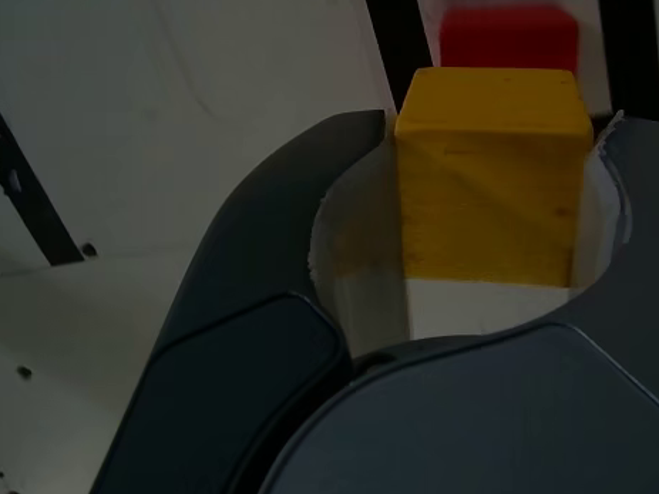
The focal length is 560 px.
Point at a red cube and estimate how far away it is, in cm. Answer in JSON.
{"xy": [510, 36], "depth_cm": 19.7}
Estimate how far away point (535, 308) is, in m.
0.250
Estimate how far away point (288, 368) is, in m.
0.065
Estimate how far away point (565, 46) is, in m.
0.196
